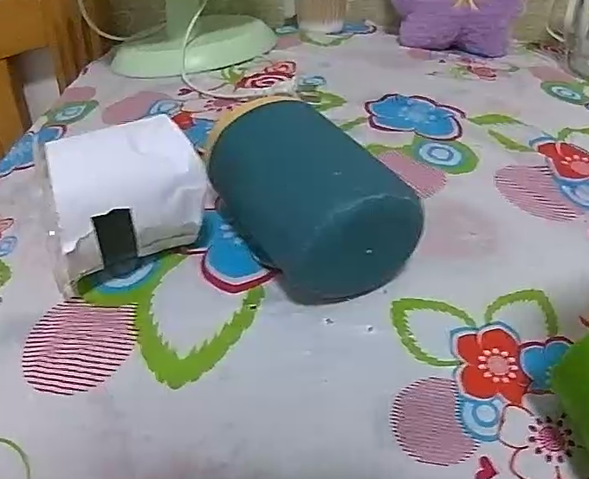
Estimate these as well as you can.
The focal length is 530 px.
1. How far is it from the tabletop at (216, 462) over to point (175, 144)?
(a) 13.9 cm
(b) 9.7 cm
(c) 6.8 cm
(a)
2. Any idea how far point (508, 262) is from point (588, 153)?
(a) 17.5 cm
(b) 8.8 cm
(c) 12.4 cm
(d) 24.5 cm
(a)
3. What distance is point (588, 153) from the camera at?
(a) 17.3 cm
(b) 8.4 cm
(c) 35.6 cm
(c)
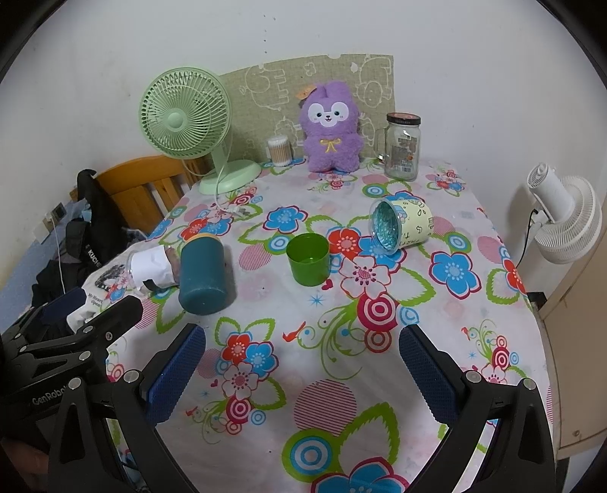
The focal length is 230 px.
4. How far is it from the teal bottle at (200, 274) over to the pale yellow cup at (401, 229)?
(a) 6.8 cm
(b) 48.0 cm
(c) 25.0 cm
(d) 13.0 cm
(c)
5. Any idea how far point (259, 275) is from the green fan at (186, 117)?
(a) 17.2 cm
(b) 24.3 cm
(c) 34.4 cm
(c)
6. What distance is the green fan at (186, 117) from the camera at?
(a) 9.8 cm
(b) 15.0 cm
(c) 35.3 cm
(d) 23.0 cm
(c)
